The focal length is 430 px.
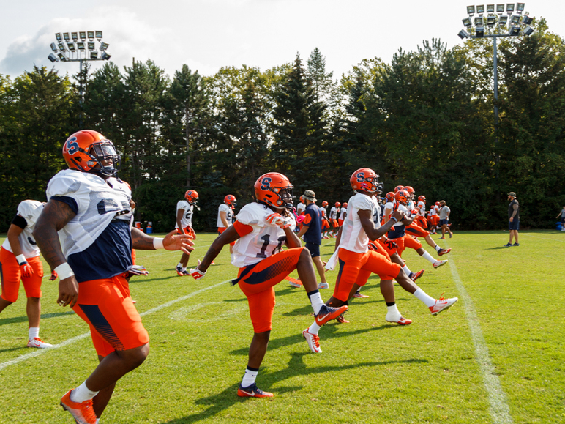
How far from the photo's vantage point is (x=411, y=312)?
683 centimetres

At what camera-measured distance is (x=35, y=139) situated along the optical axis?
39330 millimetres

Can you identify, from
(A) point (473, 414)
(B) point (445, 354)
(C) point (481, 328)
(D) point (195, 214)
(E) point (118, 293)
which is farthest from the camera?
(D) point (195, 214)

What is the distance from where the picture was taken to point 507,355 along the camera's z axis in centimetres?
469

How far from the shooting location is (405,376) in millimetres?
4227

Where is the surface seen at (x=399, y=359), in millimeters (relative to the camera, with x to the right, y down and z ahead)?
(1270, 1601, 4713)

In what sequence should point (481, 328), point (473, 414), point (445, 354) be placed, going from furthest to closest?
point (481, 328) → point (445, 354) → point (473, 414)

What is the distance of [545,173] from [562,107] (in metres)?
5.08

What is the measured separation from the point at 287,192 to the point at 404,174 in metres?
34.2

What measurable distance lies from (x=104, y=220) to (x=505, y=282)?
8.74m

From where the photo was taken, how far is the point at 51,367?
15.3 ft

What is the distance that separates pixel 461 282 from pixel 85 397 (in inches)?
329

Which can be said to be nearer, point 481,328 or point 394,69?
point 481,328

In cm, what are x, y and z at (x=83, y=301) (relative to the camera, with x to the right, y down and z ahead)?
(-130, 58, 280)

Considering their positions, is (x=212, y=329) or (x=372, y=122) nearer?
(x=212, y=329)

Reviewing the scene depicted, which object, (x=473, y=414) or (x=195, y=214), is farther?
(x=195, y=214)

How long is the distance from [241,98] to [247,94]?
2013mm

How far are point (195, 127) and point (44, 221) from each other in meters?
39.6

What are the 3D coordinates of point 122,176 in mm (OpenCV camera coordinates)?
(-14974, -3358, 40253)

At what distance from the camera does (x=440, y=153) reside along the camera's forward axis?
35.3m

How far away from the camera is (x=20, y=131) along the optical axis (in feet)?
128

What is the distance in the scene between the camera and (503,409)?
137 inches

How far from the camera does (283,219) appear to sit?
13.3ft
